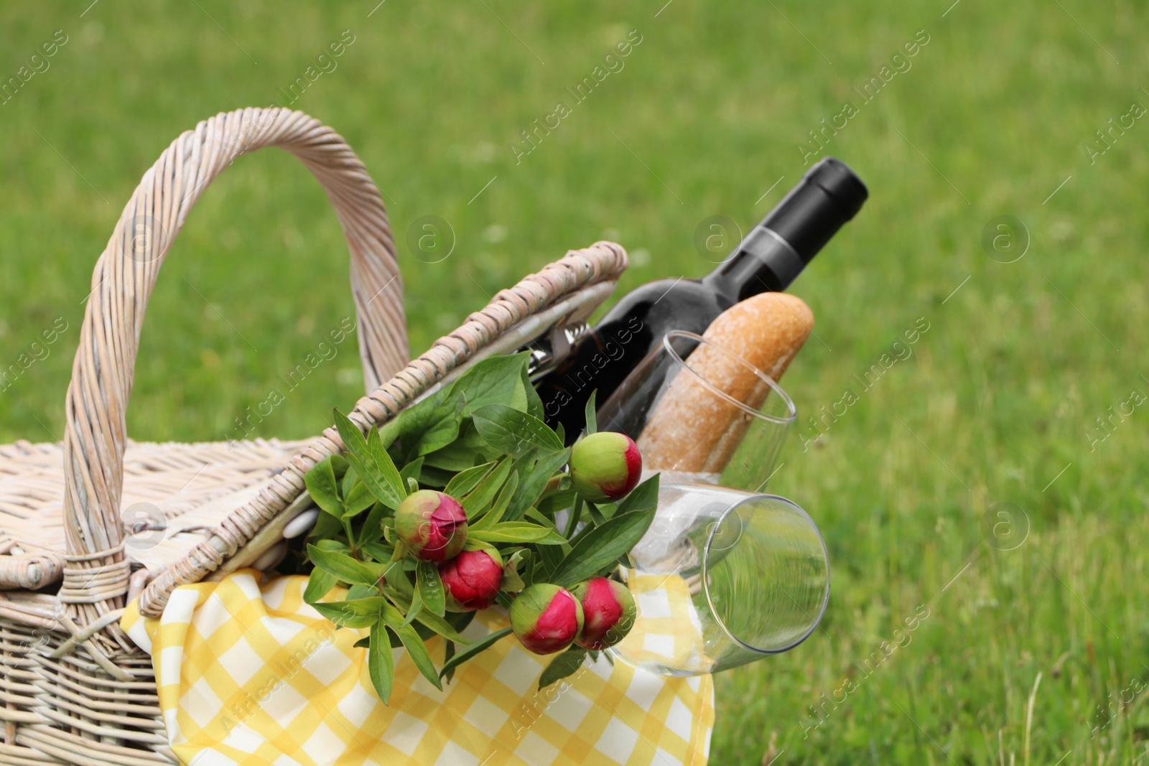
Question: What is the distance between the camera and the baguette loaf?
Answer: Roughly 92.3 cm

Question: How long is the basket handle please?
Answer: Roughly 31.4 cm

